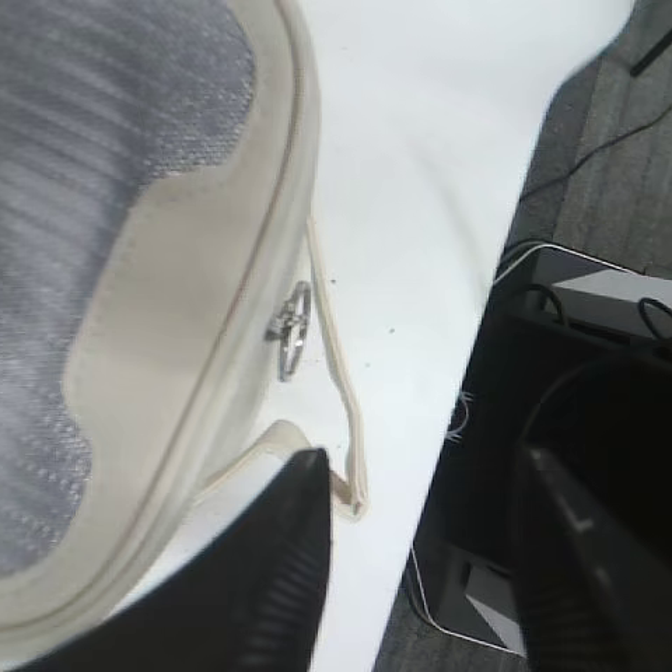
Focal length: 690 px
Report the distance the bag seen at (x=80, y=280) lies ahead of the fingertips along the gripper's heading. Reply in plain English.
Looks like 42 mm.
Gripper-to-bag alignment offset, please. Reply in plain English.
Jog 73 mm to the left and 29 mm up.
